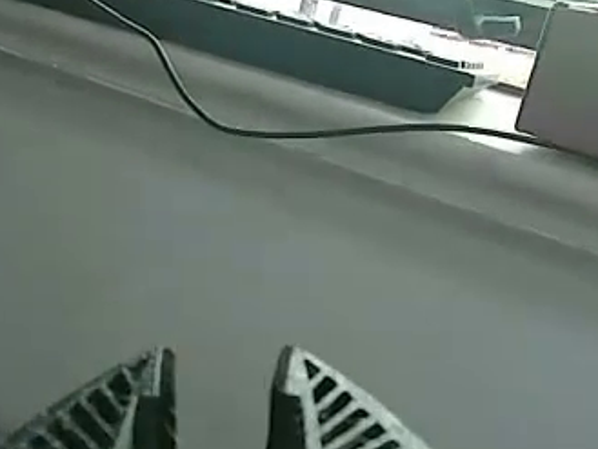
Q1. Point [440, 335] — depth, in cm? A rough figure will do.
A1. Approx. 37 centimetres.

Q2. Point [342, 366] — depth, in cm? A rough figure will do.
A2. Approx. 40 centimetres.

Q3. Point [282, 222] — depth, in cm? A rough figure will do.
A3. Approx. 39 centimetres.

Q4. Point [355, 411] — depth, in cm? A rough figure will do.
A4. Approx. 11 centimetres.

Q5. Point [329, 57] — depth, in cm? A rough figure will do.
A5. Approx. 34 centimetres.

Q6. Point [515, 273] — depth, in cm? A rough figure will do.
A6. Approx. 35 centimetres.

